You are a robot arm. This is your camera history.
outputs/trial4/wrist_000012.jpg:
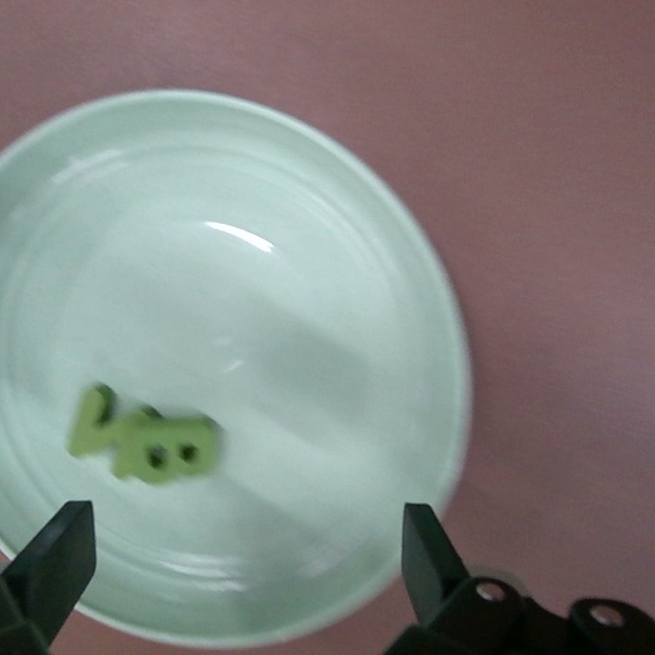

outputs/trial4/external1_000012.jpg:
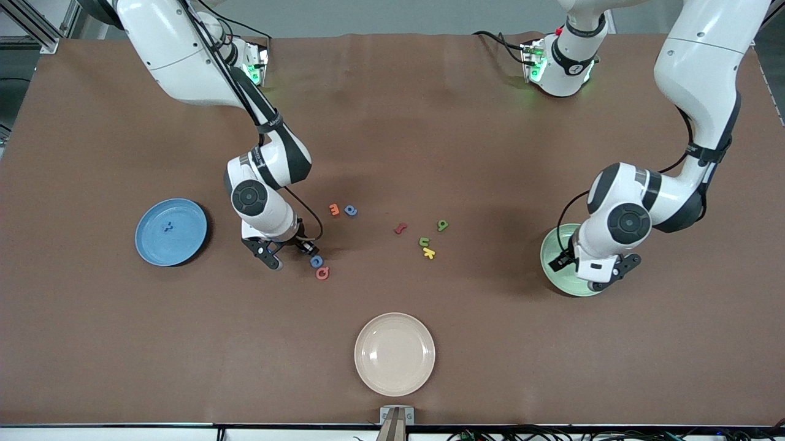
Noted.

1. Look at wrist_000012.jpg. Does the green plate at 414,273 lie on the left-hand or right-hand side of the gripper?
Right.
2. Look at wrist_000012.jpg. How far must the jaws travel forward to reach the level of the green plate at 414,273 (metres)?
0.014 m.
